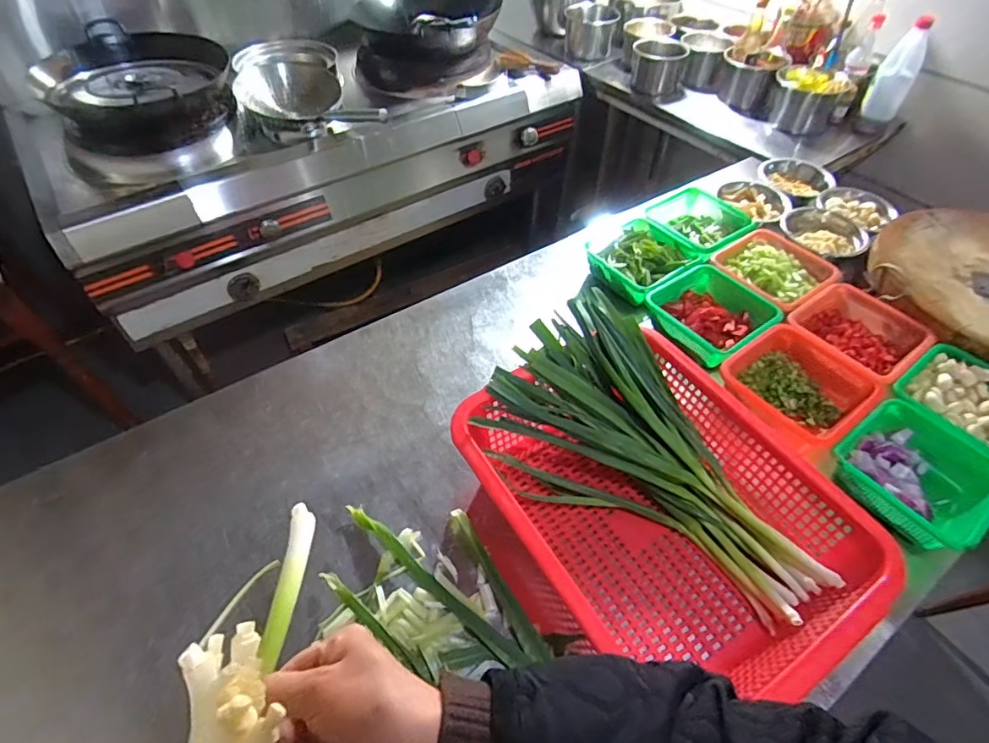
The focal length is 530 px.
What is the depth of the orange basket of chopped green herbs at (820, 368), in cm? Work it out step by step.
Endpoints: (751, 341), (852, 429)
True size ≈ 20.5 cm
Size in the image = √((852 - 751)² + (429 - 341)²) = 134 px
Depth = focal length × true size / size in the image = 530 × 20.5 / 134 = 81.1 cm
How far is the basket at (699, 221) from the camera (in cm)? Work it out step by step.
Endpoints: (645, 210), (754, 227)
True size ≈ 22.2 cm
Size in the image = √((754 - 645)² + (227 - 210)²) = 110 px
Depth = focal length × true size / size in the image = 530 × 22.2 / 110 = 107.0 cm
